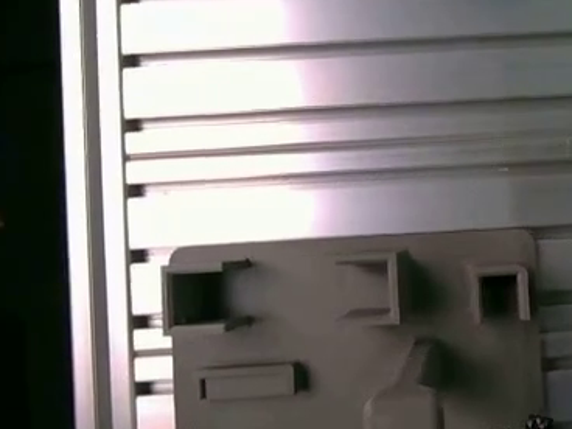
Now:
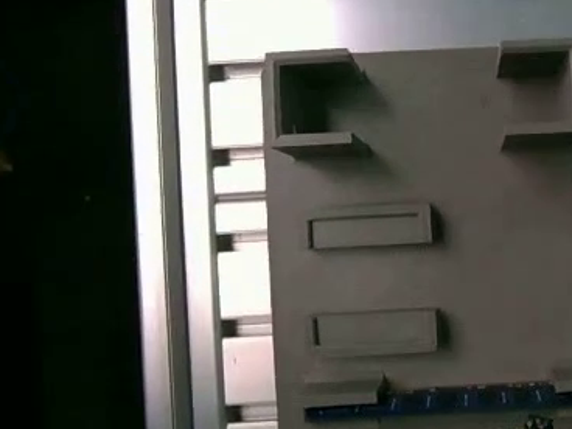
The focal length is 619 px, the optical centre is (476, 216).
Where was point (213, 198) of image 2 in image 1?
[133, 353]
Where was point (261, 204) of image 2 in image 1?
[170, 358]
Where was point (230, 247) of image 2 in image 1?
[147, 392]
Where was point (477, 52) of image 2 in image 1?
[336, 242]
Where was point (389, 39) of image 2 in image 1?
[268, 231]
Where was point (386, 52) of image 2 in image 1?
[265, 242]
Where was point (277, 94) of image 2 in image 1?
[170, 294]
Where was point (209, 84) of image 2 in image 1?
[130, 265]
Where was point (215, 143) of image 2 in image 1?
[135, 311]
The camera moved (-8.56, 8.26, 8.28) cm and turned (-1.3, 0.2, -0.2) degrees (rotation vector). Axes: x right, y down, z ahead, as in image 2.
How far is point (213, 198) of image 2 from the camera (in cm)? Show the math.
Same point in image 1: (133, 353)
Lens distortion: small
With the camera's turn undone = (133, 353) rotated by (1.3, -0.2, 0.2) degrees = (131, 337)
Shift in y = 337 - 198 = 139 px
Pixels from centre = 337 - 216 = 121 px
Depth = (focal length · move down - pixels from centre · move ahead) / shift = (619 · 8.26 - 121 · 8.28) / 139 = (5112.94 - 1001.88) / 139 = 4111.06 / 139 = 29.6 cm
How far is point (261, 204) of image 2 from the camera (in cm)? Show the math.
Same point in image 1: (170, 358)
Lens distortion: small
With the camera's turn undone = (170, 358) rotated by (1.3, -0.2, 0.2) degrees = (168, 342)
Shift in y = 342 - 204 = 138 px
Pixels from centre = 342 - 216 = 126 px
Depth = (focal length · move down - pixels from centre · move ahead) / shift = (619 · 8.26 - 126 · 8.28) / 138 = (5112.94 - 1043.28) / 138 = 4069.66 / 138 = 29.5 cm
